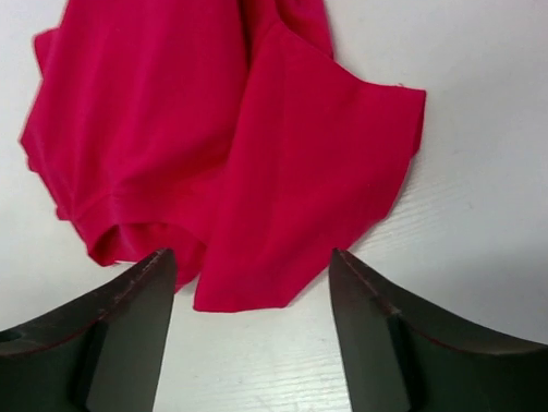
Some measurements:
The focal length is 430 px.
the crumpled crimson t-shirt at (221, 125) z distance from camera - 10.8 inches
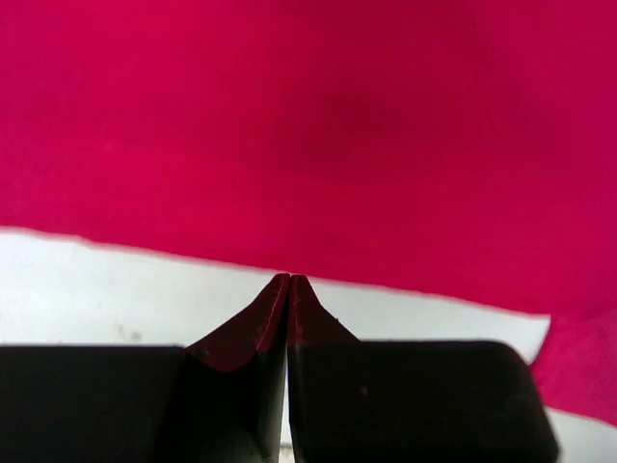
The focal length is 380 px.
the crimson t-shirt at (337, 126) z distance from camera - 6.8 inches
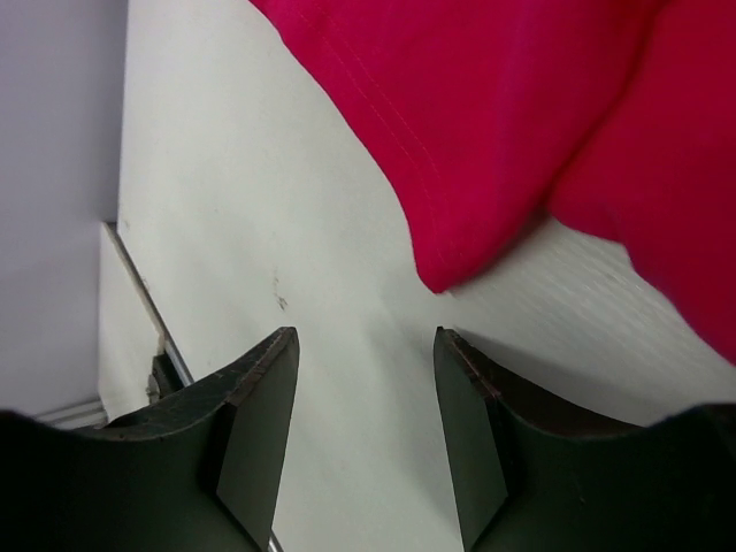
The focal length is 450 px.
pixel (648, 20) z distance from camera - 3.6 inches
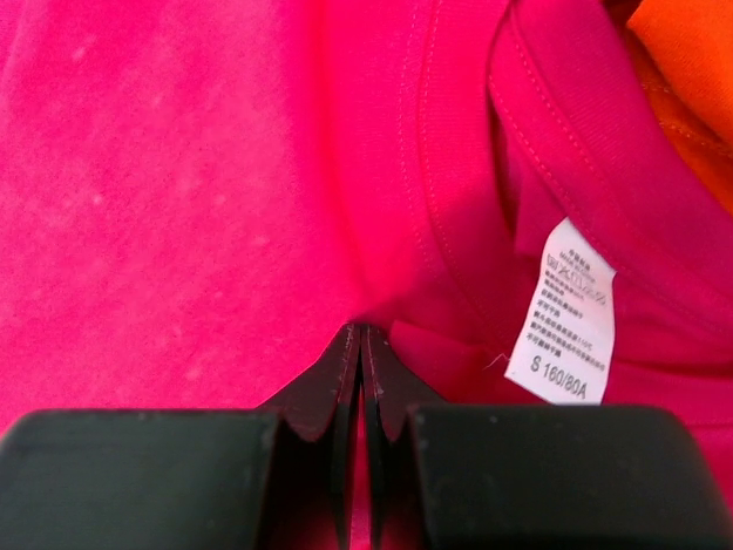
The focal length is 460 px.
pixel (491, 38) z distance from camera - 4.8 inches
